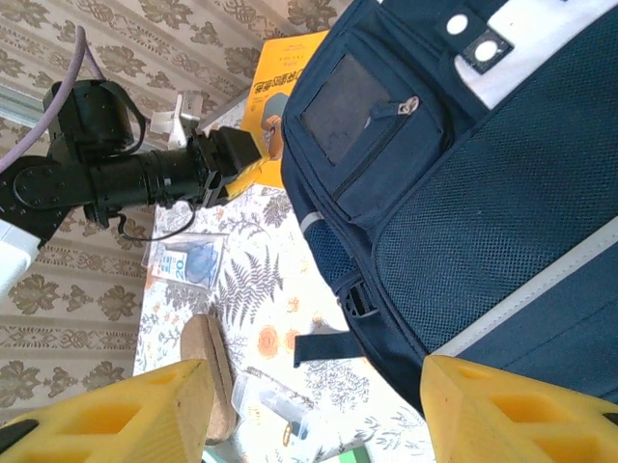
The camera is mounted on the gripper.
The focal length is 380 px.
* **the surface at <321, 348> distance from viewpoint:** 35.7 centimeters
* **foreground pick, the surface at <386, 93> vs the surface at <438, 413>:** The surface at <438, 413>
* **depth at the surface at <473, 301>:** 22.6 centimeters
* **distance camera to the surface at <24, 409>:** 59.0 centimeters
